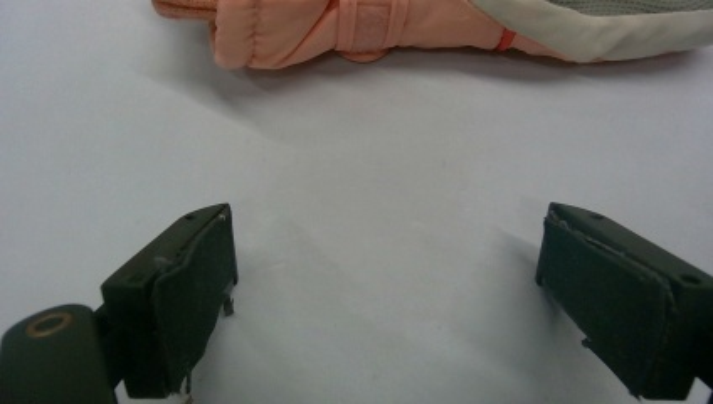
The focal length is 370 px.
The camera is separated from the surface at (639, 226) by 12.4 centimeters.
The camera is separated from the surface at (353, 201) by 12.3 centimeters.
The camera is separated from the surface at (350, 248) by 11.6 centimeters.
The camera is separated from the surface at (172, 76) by 14.6 centimeters.
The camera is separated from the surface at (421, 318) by 10.7 centimeters.
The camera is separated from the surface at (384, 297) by 10.9 centimeters.
